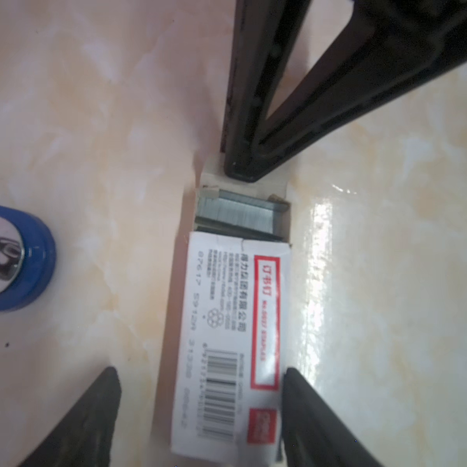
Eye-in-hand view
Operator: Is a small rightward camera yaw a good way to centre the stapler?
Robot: No
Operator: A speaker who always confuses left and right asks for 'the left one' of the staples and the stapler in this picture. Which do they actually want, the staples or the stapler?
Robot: The staples
